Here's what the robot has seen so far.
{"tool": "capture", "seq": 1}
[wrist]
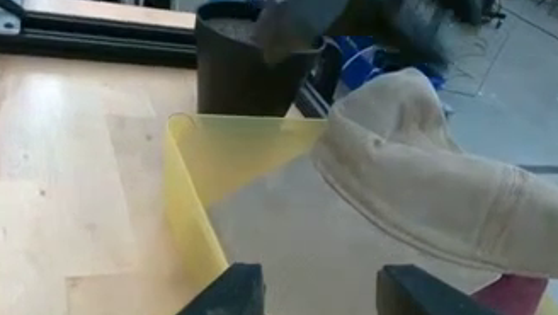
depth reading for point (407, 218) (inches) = 11.4
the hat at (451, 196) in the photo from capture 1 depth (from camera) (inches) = 11.2
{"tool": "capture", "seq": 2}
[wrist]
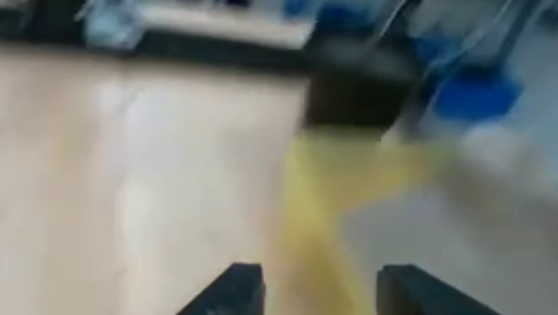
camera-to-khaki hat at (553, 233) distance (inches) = 11.7
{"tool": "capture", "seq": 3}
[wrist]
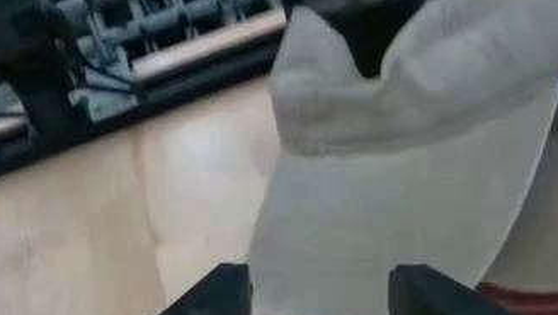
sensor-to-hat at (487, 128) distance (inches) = 9.3
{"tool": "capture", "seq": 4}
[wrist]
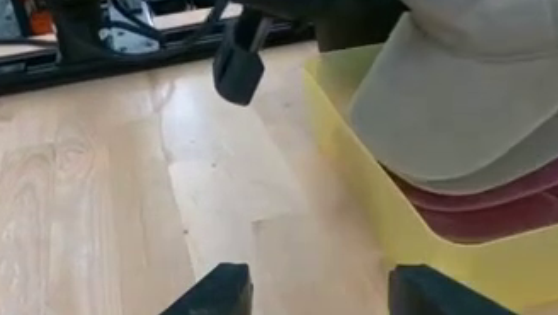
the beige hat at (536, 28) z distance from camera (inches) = 11.6
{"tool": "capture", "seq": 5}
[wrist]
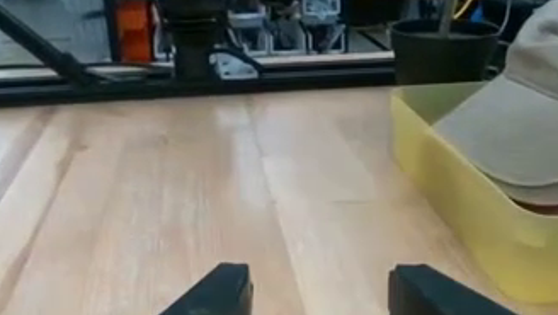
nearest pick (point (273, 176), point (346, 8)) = point (273, 176)
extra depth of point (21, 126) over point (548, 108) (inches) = 9.6
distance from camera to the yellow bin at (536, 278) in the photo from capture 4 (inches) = 11.4
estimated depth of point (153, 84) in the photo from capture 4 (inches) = 23.7
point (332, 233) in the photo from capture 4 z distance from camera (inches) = 14.9
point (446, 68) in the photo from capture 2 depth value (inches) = 118.1
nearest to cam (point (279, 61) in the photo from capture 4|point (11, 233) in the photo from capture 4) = point (11, 233) in the photo from capture 4
